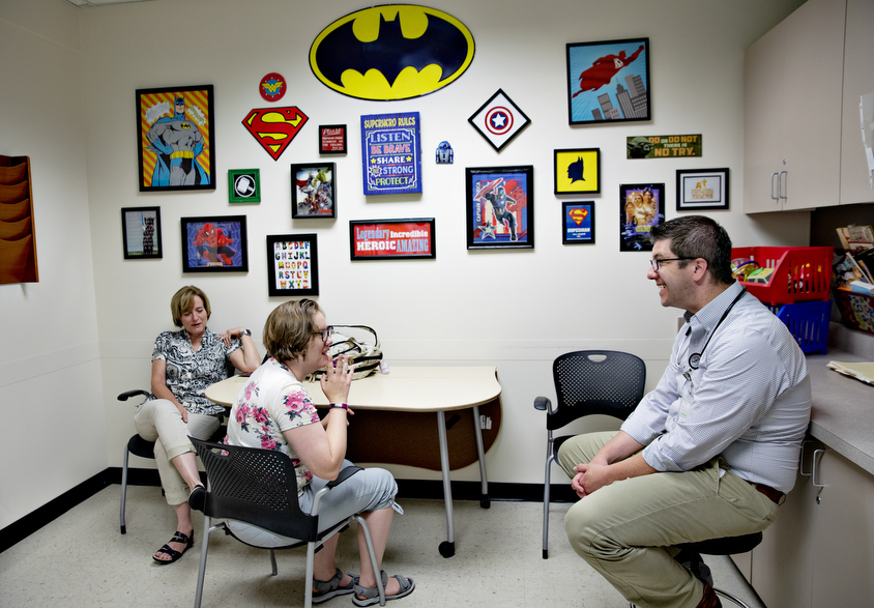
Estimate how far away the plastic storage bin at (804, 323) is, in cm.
252.1
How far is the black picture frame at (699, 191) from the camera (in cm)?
296.7
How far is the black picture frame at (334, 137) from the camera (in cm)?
319.9
